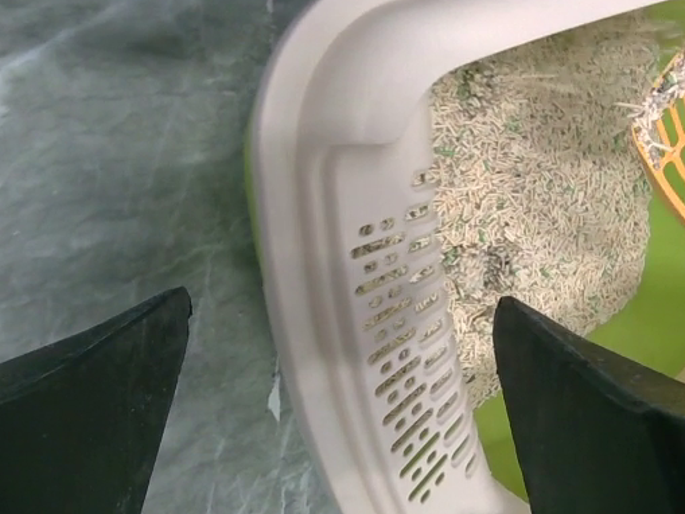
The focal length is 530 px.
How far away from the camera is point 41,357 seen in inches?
3.84

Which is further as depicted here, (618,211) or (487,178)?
(618,211)

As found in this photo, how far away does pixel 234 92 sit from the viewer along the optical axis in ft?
0.778

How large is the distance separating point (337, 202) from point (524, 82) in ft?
0.665

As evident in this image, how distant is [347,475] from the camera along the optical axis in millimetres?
201

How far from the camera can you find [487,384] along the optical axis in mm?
357

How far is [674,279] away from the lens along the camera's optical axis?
403mm

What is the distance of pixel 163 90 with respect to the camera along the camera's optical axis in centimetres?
22.1

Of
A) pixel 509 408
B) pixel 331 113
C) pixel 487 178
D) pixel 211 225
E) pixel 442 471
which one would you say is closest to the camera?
pixel 509 408

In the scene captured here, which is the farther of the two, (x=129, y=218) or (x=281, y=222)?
(x=129, y=218)

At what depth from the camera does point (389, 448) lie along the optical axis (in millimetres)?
199

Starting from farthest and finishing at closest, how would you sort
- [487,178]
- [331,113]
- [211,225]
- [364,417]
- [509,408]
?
[487,178] → [211,225] → [364,417] → [331,113] → [509,408]

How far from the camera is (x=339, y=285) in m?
0.175

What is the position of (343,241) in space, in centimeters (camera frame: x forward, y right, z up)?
(17.2, 0.1, 0.5)

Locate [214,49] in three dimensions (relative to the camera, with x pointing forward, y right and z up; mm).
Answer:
(229, -56, 91)

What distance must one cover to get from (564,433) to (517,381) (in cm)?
2.8

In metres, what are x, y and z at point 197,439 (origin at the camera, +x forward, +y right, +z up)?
(0.260, -0.070, -0.088)

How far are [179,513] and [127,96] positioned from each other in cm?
19.7

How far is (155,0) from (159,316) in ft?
0.487

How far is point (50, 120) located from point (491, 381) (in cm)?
29.8

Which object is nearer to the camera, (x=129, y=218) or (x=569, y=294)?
(x=129, y=218)

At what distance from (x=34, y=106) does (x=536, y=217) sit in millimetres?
281

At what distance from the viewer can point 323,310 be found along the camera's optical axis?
17.6 cm
